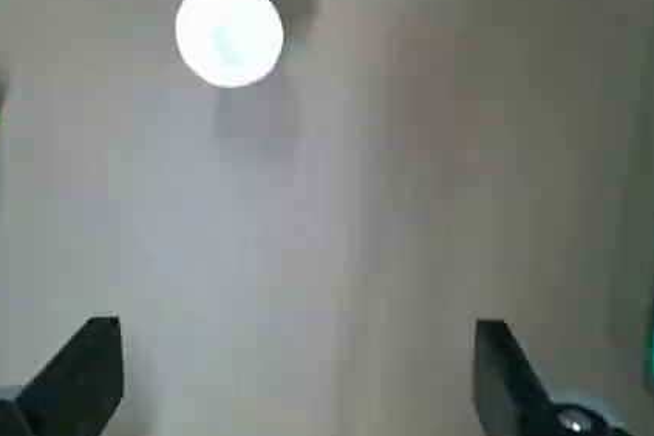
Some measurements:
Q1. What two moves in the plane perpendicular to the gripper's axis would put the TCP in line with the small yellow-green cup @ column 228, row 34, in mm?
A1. 71 mm to the left / 86 mm up

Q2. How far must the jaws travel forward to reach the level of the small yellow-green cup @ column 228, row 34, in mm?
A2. 278 mm

